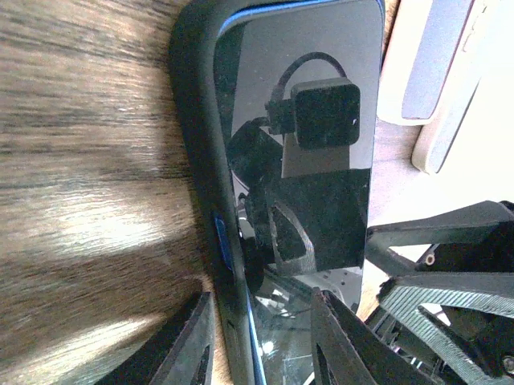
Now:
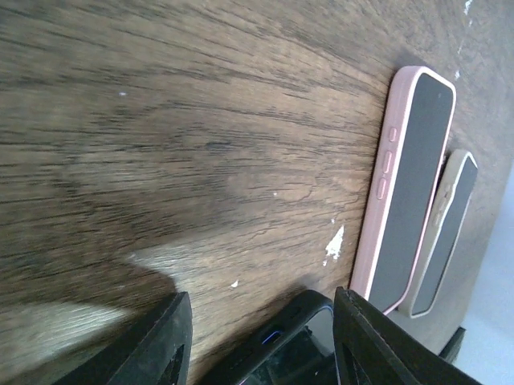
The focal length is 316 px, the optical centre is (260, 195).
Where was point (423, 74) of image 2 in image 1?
out of view
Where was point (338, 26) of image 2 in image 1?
out of view
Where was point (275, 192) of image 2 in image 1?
out of view
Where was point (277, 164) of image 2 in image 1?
out of view
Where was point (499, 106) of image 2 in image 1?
out of view
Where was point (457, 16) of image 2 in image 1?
out of view
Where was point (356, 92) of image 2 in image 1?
out of view
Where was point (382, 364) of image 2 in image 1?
on the gripper
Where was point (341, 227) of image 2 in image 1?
out of view
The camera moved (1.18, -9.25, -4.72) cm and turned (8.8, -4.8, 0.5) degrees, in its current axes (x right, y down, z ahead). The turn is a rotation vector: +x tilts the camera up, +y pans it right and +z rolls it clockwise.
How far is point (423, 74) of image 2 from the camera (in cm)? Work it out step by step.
In image 1: out of view, so can't triangulate
Depth by eye ≈ 15.7 cm
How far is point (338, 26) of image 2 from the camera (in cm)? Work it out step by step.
In image 1: out of view, so can't triangulate
Depth by eye ≈ 11.9 cm
